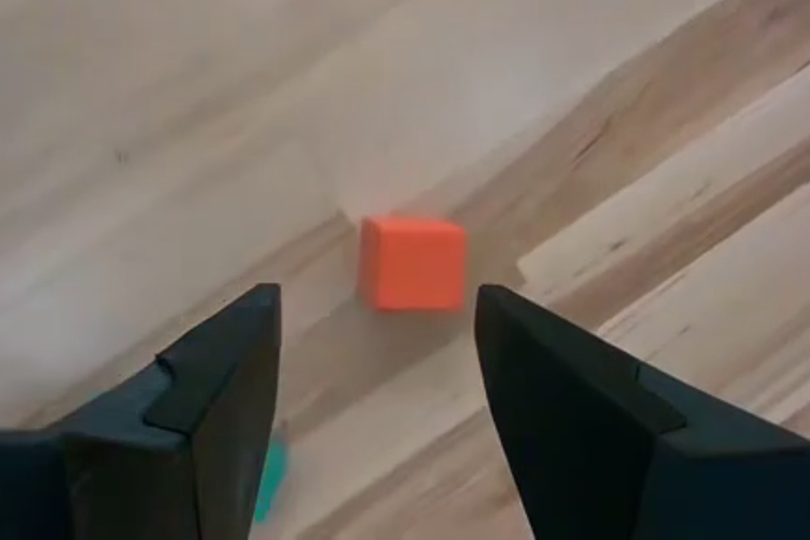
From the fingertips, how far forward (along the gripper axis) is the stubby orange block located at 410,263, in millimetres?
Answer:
85 mm in the pointing direction.
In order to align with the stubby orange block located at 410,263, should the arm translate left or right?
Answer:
Hmm, right.
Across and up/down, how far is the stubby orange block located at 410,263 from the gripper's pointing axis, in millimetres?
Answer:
It's 15 mm right and 29 mm down.
